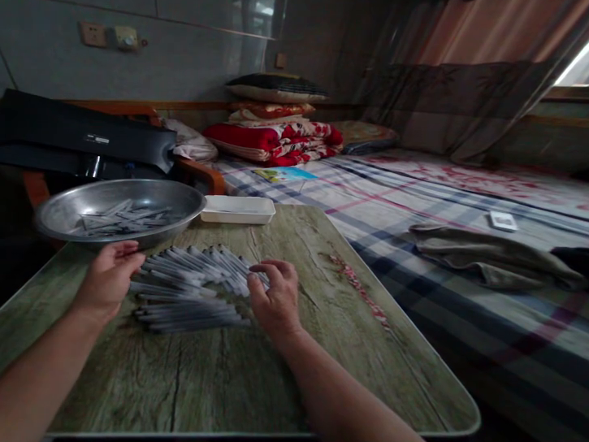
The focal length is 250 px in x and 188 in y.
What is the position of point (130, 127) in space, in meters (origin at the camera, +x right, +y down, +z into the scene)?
(-0.788, -0.611, 1.054)

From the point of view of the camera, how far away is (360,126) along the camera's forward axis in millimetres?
1965

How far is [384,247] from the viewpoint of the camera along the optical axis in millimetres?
773

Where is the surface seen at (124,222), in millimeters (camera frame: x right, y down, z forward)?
(-389, 5, 504)

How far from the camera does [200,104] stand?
1299 mm

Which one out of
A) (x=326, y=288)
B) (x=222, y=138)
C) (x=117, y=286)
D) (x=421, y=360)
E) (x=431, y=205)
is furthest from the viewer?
(x=222, y=138)

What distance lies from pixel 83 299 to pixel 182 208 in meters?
0.440

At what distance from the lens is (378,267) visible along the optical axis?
72.1 cm

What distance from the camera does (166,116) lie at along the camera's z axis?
3.844ft

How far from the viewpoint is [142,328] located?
0.339 m

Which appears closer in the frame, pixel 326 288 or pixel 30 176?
pixel 326 288

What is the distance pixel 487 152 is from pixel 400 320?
195.8 cm

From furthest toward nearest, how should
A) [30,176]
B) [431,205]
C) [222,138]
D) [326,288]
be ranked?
[222,138] > [431,205] > [30,176] > [326,288]

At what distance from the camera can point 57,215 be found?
1.529 feet

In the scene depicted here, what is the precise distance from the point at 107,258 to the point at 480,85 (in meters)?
2.274

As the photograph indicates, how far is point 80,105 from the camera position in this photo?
90.6 centimetres

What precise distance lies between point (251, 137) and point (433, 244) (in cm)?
90.9

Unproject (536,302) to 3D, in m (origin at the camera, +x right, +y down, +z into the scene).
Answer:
(0.470, 0.217, 0.669)

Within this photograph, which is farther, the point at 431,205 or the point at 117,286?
the point at 431,205

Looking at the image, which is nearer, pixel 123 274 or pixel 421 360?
pixel 123 274

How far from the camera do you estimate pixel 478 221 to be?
1.014 metres

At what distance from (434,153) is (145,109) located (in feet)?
6.645

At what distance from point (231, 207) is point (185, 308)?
0.436 metres
